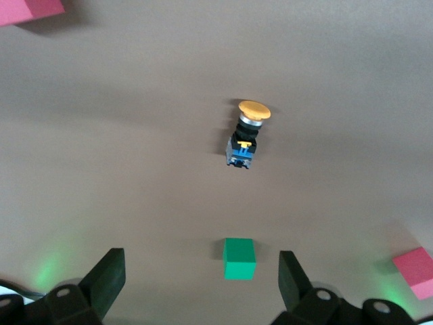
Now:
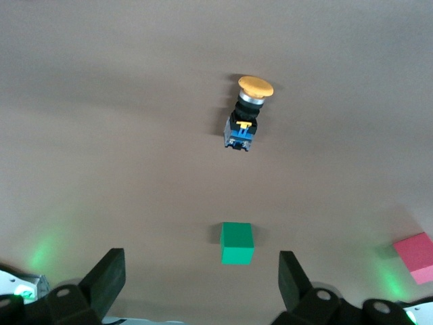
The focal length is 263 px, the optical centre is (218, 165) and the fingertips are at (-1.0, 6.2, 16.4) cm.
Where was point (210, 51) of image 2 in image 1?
[213, 78]
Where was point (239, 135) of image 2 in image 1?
[240, 153]
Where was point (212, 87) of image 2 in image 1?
[214, 110]
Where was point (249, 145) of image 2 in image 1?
[249, 163]
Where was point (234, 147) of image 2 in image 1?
[235, 165]
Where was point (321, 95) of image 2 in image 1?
[314, 117]
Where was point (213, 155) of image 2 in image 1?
[216, 172]
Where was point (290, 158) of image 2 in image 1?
[288, 175]
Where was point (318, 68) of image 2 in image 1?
[311, 93]
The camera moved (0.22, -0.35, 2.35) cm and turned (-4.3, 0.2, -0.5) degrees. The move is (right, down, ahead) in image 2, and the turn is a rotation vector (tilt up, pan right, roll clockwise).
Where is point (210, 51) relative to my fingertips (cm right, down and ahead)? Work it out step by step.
Match in image 1: (213, 78)
Lens distortion: small
With the camera's turn undone = (213, 78) rotated by (4.3, -0.2, 0.5) degrees = (213, 55)
Shift in y = 55 − 51 = 4 px, too small to triangulate
Estimated depth ≈ 27.3 cm
Right of the camera = (x − centre x) × depth ÷ focal length = (210 − 218) × 27.3 ÷ 263 = -0.8 cm
Down from the camera = (y − centre y) × depth ÷ focal length = (51 − 165) × 27.3 ÷ 263 = -11.8 cm
From the fingertips = (right, down, depth) − fingertips = (-0.8, -11.8, 27.3) − (-1.0, 6.2, 16.4) = (0.2, -18.0, 10.9) cm
Would closing now pinch that exact spot? no
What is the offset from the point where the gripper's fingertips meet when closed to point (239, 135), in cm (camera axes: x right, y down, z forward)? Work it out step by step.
Match in image 1: (240, 153)
Lens distortion: small
With the camera's turn undone = (240, 153) rotated by (4.3, -0.2, 0.5) degrees = (239, 133)
Shift in y = 133 − 135 = -2 px, too small to triangulate
Estimated depth ≈ 29.9 cm
Right of the camera = (x − centre x) × depth ÷ focal length = (239 − 218) × 29.9 ÷ 263 = 2.4 cm
Down from the camera = (y − centre y) × depth ÷ focal length = (135 − 165) × 29.9 ÷ 263 = -3.4 cm
From the fingertips = (right, down, depth) − fingertips = (2.4, -3.4, 29.9) − (-1.0, 6.2, 16.4) = (3.4, -9.6, 13.5) cm
Would closing now pinch that exact spot? no
